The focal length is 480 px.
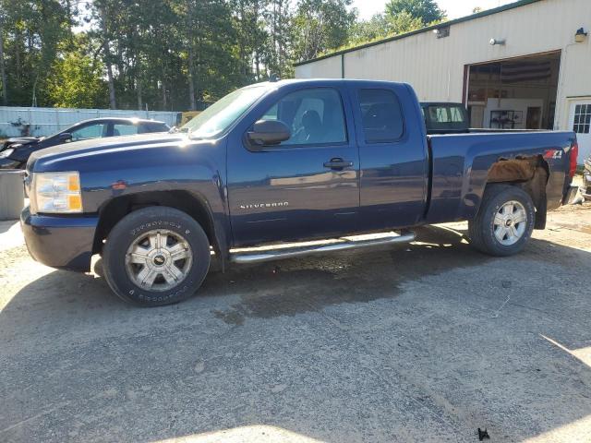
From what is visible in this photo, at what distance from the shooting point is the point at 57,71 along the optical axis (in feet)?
148

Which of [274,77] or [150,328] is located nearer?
[150,328]

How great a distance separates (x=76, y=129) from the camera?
10898 millimetres

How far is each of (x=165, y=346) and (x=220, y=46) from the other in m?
47.0

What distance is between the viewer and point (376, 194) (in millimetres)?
4777

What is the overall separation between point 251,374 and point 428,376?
115 centimetres

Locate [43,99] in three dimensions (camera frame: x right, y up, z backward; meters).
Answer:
(-24.10, 11.72, -45.66)

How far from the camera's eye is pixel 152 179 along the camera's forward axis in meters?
3.97

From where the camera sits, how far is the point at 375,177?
473 centimetres

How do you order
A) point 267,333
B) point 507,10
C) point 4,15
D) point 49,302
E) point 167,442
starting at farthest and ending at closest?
point 4,15 → point 507,10 → point 49,302 → point 267,333 → point 167,442

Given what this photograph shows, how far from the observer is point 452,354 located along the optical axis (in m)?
3.35

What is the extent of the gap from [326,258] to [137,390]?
316 cm

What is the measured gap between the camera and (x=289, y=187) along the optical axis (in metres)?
4.39

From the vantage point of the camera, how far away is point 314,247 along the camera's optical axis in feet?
15.4

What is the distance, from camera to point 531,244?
253 inches

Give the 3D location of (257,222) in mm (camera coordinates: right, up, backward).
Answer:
(-352, -13, -4379)

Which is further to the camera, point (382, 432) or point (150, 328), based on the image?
point (150, 328)

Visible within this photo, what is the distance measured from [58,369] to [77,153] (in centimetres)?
176

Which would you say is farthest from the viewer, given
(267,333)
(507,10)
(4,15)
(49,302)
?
(4,15)

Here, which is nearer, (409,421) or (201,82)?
(409,421)

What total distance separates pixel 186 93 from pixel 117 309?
52.7 metres

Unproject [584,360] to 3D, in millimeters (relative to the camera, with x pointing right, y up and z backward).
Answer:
(1995, -958, -3285)

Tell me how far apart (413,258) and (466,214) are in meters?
0.83
